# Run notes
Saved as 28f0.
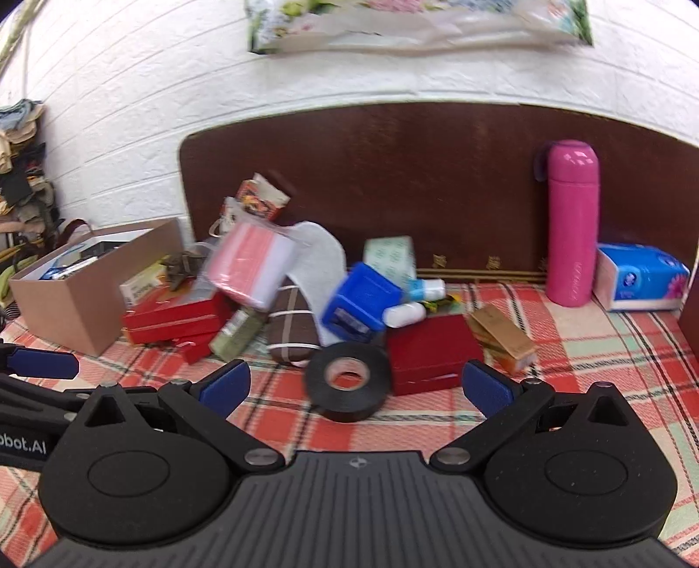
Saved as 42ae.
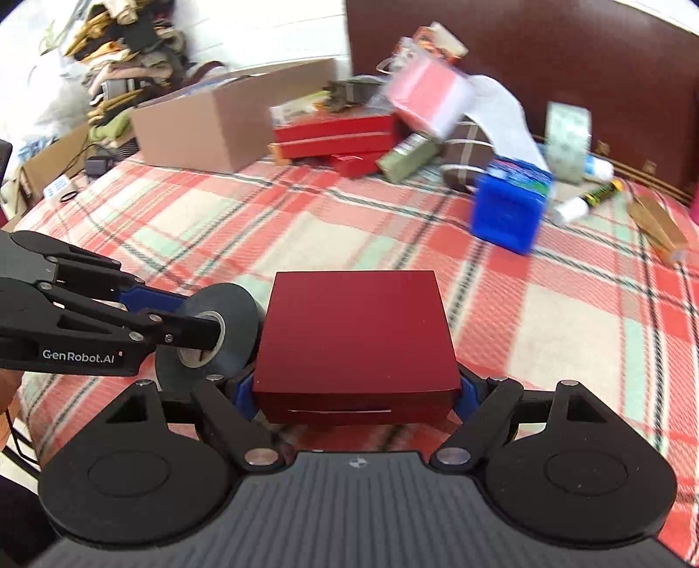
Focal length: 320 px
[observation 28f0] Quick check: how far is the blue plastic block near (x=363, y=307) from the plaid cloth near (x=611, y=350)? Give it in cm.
26.8
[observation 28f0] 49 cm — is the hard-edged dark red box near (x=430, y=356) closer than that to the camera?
Yes
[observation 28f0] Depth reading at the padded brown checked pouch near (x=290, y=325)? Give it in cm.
32.3
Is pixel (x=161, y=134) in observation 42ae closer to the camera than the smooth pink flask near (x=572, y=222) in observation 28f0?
No
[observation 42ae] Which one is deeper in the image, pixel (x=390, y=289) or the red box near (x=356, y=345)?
pixel (x=390, y=289)
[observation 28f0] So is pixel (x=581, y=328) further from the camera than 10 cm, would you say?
Yes
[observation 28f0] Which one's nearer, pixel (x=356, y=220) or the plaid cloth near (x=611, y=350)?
plaid cloth near (x=611, y=350)
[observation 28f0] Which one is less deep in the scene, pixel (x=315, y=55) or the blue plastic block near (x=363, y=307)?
blue plastic block near (x=363, y=307)
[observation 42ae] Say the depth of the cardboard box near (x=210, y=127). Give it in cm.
35.0
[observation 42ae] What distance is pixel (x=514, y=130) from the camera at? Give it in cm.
29.5
